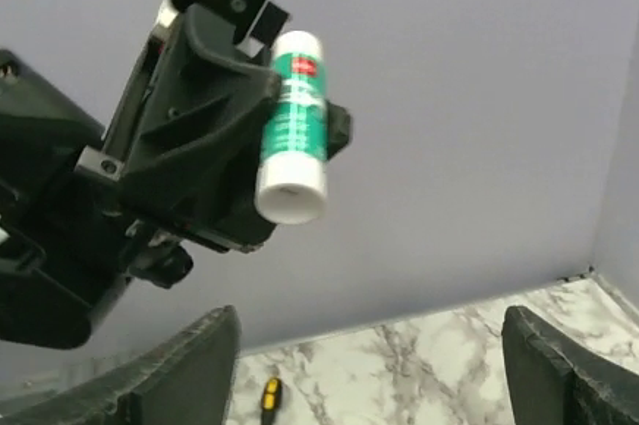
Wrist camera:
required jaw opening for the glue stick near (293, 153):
0.018 m
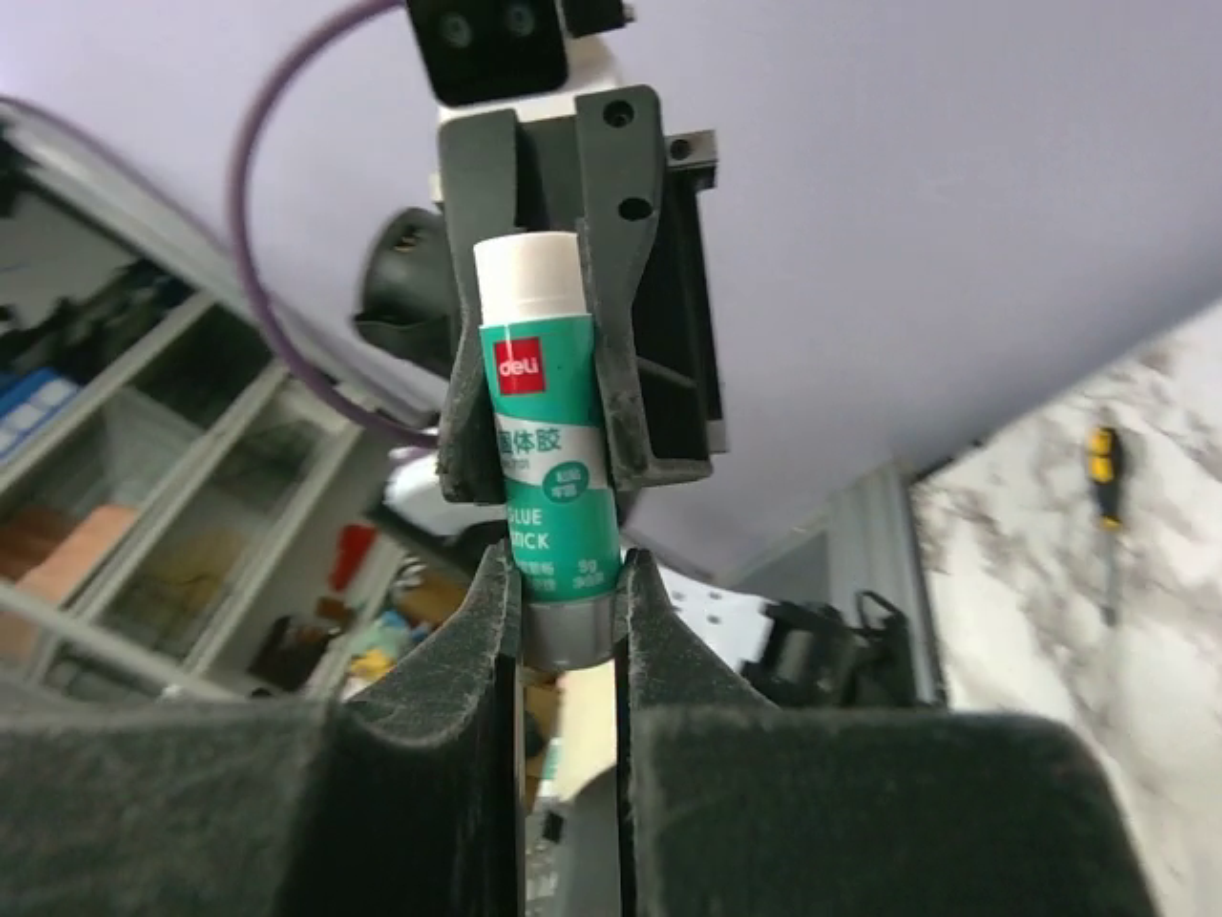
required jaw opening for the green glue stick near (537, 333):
0.017 m
